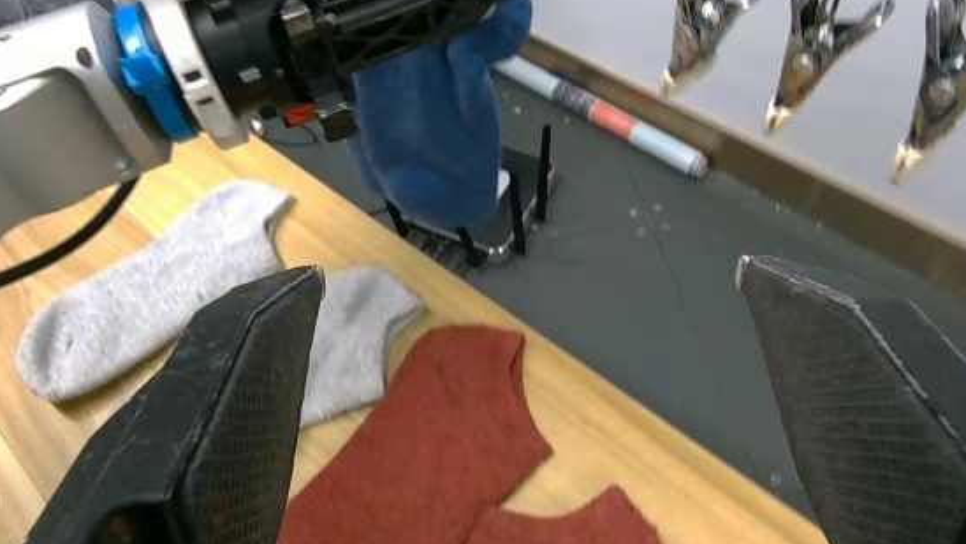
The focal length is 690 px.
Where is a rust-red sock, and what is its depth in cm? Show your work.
Position in the image: (380, 521)
Edges: (344, 449), (463, 542)
Span in the image = √((463 − 344)² + (542 − 449)²) = 151 px
Physical span ≈ 7.6 cm
Distance from the camera = focal length × physical span ÷ span in the image = 690 × 7.6 ÷ 151 = 34.7 cm
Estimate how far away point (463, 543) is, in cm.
32.1
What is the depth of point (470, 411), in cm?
35.7
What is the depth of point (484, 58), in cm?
29.9
